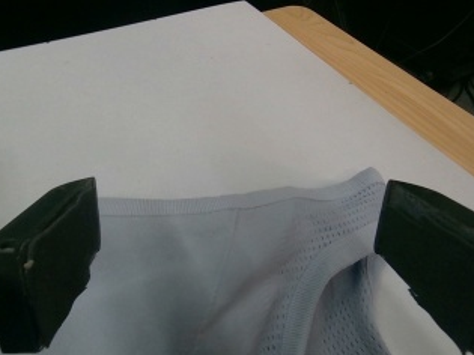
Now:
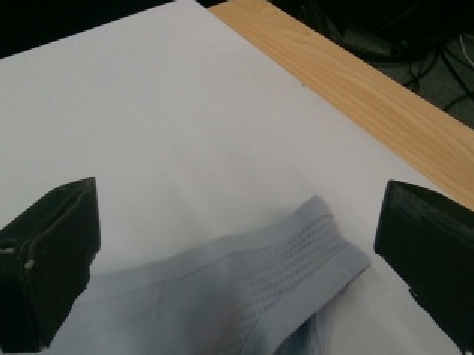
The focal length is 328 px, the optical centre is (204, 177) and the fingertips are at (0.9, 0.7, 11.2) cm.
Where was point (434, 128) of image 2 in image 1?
[470, 133]
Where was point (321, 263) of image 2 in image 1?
[375, 218]
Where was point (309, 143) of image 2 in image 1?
[355, 131]
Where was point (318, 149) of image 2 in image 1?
[364, 136]
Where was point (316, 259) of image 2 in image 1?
[371, 214]
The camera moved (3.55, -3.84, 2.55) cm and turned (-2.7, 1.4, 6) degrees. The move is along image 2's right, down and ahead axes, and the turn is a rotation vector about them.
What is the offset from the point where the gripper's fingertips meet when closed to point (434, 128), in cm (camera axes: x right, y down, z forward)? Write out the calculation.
Match in image 1: (470, 133)
Lens distortion: small
Without the rotation = (470, 133) rotated by (2.7, -1.4, -6) degrees = (453, 91)
Parallax in y = 91 - 128 = -37 px
Pixels from centre = 91 - 177 = -86 px
Depth = (focal length * move down - pixels from centre * move ahead) / parallax = (328 * (-3.84) - (-86) * 2.55) / (-37) = (-1259.52 - (-219.3)) / (-37) = -1040.22 / (-37) = 28.1 cm
Right of the camera ≈ 19.9 cm
Down from the camera ≈ -4.2 cm
From the fingertips = (right, down, depth) - fingertips = (19.9, -4.2, 28.1) - (0.9, 0.7, 11.2) = (19.0, -4.9, 16.9) cm
Between the fingers? no
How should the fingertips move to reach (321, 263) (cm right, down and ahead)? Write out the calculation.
Match in image 1: (375, 218)
Lens distortion: small
Without the rotation = (375, 218) rotated by (2.7, -1.4, -6) degrees = (367, 185)
Parallax in y = 185 - 263 = -78 px
Pixels from centre = 185 - 177 = 8 px
Depth = (focal length * move down - pixels from centre * move ahead) / parallax = (328 * (-3.84) - 8 * 2.55) / (-78) = (-1259.52 - 20.4) / (-78) = -1279.92 / (-78) = 16.4 cm
Right of the camera = (x - centre x) * depth / focal length = (321 - 204) * 16.4 / 328 = 5.8 cm
Down from the camera = (y - centre y) * depth / focal length = (263 - 177) * 16.4 / 328 = 4.3 cm
From the fingertips = (right, down, depth) - fingertips = (5.8, 4.3, 16.4) - (0.9, 0.7, 11.2) = (4.9, 3.6, 5.2) cm
Between the fingers? no
